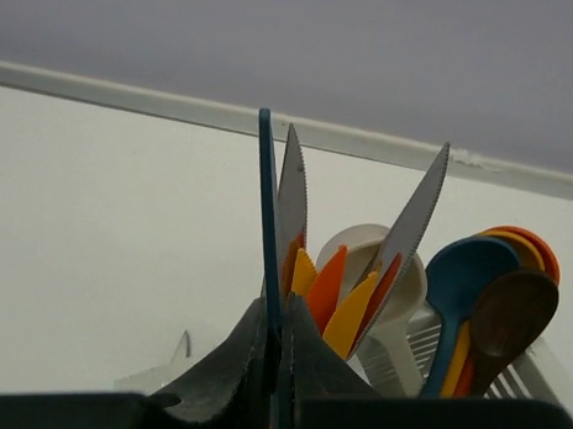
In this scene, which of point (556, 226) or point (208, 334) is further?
point (556, 226)

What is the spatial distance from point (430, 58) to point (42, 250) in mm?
363

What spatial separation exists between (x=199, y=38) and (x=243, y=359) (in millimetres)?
433

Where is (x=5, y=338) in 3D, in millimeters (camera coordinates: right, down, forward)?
(-203, 90, 350)

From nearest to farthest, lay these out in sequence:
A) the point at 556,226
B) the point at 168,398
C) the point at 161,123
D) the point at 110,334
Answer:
the point at 168,398 < the point at 110,334 < the point at 556,226 < the point at 161,123

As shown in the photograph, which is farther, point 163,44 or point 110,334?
point 163,44

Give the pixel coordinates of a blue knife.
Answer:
(267,218)

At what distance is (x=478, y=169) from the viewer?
47.4cm

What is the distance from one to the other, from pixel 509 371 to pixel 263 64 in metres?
0.357

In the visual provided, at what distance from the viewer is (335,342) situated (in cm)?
18.0

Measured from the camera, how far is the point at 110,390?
32.8 cm

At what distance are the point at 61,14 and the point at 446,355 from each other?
1.565ft

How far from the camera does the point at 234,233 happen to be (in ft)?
1.342

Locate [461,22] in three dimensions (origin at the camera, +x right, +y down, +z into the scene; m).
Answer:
(0.140, -0.153, 0.395)

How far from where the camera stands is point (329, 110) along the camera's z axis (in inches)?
19.59

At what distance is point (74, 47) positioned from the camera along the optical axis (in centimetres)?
52.0

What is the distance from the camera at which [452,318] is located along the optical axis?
219 mm

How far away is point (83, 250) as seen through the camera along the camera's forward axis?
1.299 ft
